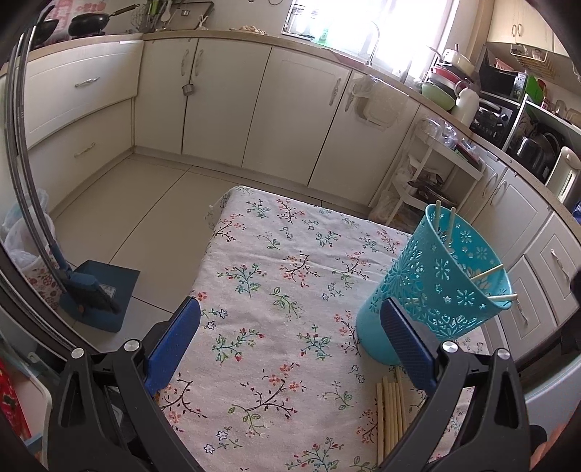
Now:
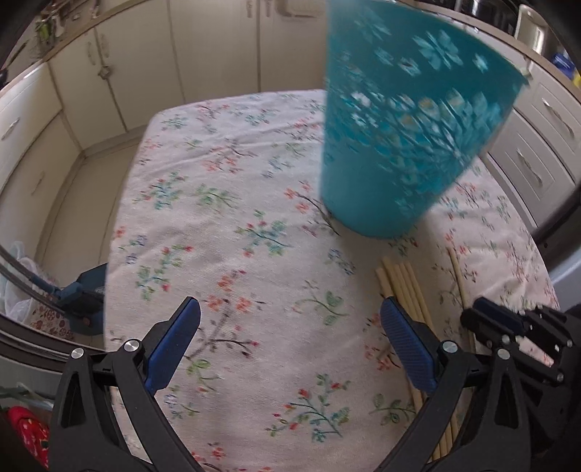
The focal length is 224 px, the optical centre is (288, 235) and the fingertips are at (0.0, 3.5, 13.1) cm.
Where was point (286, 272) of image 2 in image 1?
[324, 372]
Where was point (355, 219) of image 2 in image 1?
[374, 349]
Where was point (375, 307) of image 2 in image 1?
[369, 406]
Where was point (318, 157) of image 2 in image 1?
[362, 294]
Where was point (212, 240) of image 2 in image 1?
[281, 337]
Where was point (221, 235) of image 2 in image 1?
[287, 335]
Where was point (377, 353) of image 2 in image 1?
[364, 432]
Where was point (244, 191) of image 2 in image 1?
[307, 306]
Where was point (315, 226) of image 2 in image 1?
[348, 346]
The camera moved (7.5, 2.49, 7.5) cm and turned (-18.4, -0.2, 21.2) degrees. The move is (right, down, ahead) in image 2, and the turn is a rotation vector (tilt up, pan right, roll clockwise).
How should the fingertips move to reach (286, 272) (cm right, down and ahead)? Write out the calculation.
Same point in image 1: (324, 372)
Lens distortion: too large to triangulate
Depth by eye ≈ 15.3 cm
Right of the camera = (x - centre x) * depth / focal length = (286 - 288) * 15.3 / 224 = -0.1 cm
Down from the camera = (y - centre y) * depth / focal length = (272 - 235) * 15.3 / 224 = 2.5 cm
From the fingertips = (right, down, depth) - fingertips = (-0.1, 2.5, 15.3) - (0.0, 3.5, 13.1) = (-0.1, -1.0, 2.2) cm
Is that point where the fingertips would close? no
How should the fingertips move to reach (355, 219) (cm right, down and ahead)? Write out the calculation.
Same point in image 1: (374, 349)
Lens distortion: too large to triangulate
Depth by eye ≈ 16.2 cm
Right of the camera ≈ 5.0 cm
Down from the camera ≈ -1.2 cm
From the fingertips = (right, down, depth) - fingertips = (5.0, -1.2, 16.2) - (0.0, 3.5, 13.1) = (5.0, -4.7, 3.1) cm
Is that point where the fingertips would close? no
